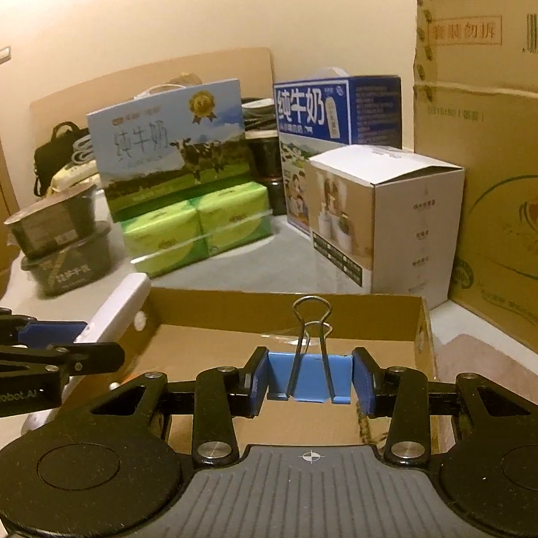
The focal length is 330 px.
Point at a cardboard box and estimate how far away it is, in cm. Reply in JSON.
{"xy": [383, 208], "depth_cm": 28.7}
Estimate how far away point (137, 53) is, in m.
1.193
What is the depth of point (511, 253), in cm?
30.7
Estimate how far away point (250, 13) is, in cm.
139.1
